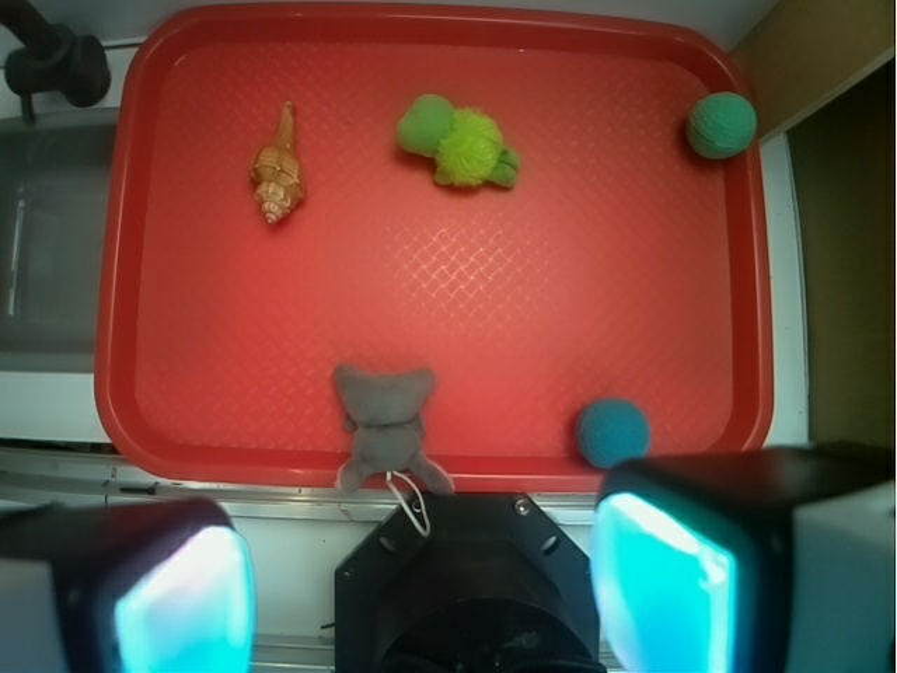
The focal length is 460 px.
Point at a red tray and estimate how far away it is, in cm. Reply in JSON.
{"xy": [449, 407], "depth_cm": 28.1}
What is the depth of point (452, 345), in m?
0.284
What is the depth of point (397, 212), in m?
0.290
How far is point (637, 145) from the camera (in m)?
0.302
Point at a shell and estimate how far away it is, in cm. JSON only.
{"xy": [278, 168], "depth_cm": 25.9}
